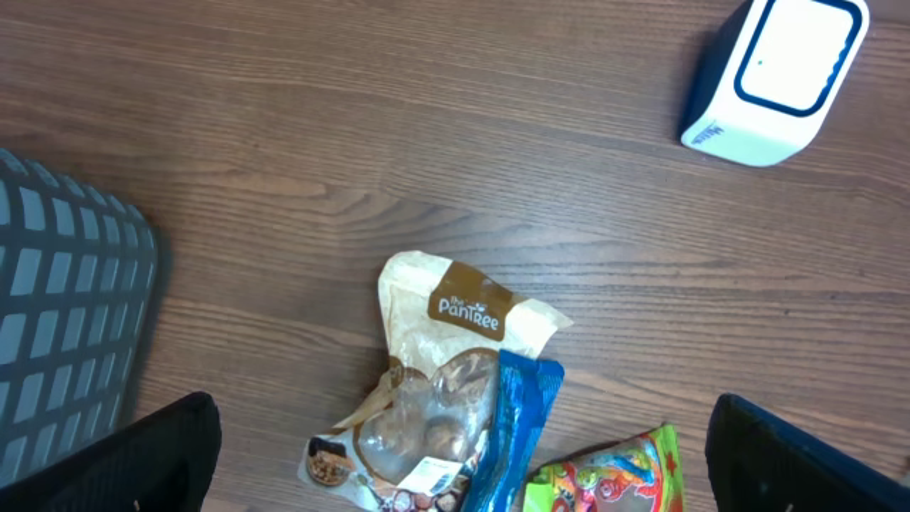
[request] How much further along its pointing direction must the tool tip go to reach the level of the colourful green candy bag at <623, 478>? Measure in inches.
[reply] Approximately 7.1 in.
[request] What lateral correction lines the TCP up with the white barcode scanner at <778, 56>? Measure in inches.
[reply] Looks like 9.8 in right.
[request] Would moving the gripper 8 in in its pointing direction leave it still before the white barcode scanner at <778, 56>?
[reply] yes
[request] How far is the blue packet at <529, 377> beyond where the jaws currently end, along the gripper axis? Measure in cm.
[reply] Roughly 22.6 cm.
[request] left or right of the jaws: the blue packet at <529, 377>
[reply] Should be right.
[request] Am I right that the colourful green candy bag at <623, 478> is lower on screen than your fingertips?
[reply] Yes.
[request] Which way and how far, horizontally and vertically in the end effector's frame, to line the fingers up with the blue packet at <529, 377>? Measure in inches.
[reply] It's 2.4 in right and 7.2 in down in the gripper's frame.
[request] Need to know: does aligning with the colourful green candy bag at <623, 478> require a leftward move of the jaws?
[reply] no
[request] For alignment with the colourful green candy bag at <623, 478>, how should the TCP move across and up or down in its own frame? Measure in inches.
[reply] You'd move 5.2 in right and 9.7 in down.
